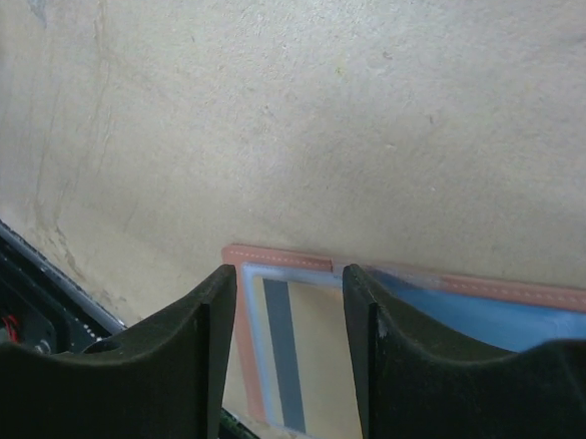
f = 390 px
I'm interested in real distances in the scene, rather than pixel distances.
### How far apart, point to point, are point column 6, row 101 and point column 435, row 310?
About 28.3 centimeters.

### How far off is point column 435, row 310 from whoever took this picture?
About 14.6 centimeters.

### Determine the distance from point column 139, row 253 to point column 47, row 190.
About 9.0 centimeters.

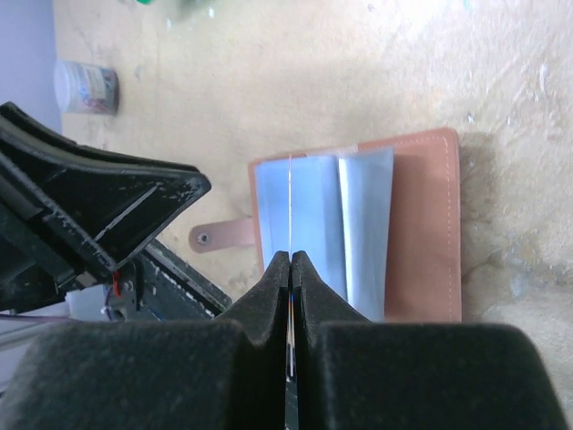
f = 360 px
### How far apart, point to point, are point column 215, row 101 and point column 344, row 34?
About 13.3 centimeters.

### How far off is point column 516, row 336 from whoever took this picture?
About 3.3 centimeters.

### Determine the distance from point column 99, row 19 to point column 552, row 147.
About 51.1 centimeters.

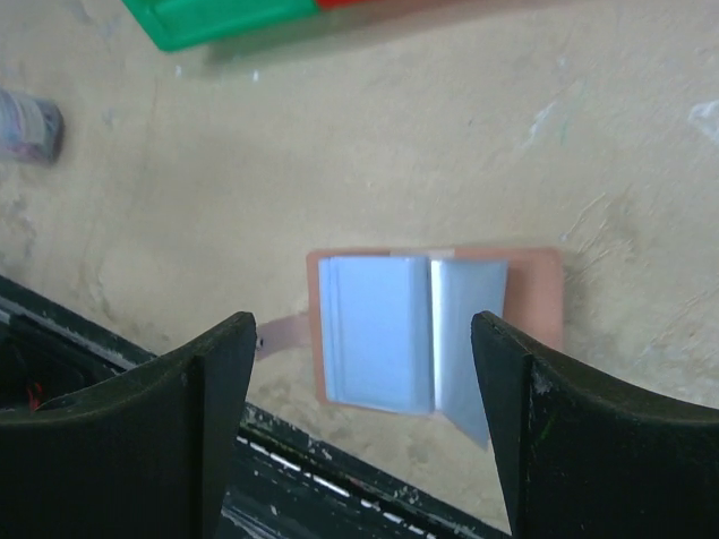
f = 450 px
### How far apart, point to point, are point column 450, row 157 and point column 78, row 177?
About 32.8 centimeters.

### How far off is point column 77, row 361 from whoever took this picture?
About 40.9 centimeters.

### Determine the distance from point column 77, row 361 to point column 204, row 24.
About 31.8 centimeters.

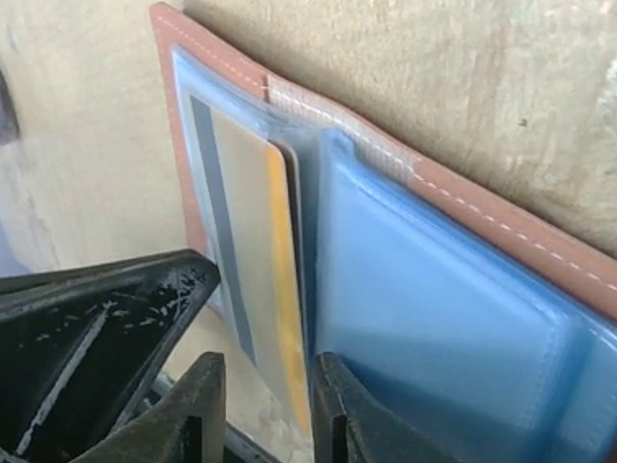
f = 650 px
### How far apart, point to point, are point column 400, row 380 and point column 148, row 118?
About 14.0 centimeters.

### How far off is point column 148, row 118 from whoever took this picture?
About 22.5 centimeters.

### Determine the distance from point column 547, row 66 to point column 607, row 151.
About 1.5 centimeters.

